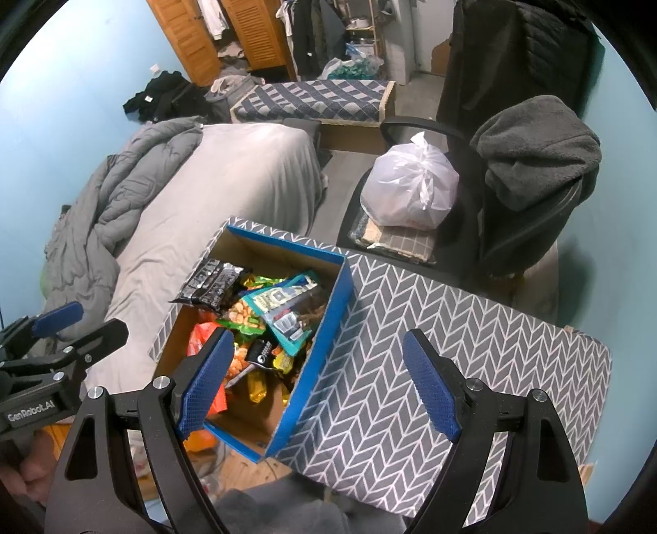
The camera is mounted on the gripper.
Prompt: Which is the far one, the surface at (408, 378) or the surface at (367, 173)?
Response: Between the surface at (408, 378) and the surface at (367, 173), the one lying at greater depth is the surface at (367, 173).

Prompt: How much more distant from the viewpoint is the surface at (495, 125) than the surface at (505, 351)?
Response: Measured from the camera, the surface at (495, 125) sits behind the surface at (505, 351) by 5.3 centimetres.

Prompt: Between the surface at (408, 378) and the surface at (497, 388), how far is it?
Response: In the real scene, the surface at (497, 388) and the surface at (408, 378) are separated by 15.9 centimetres, point to point.

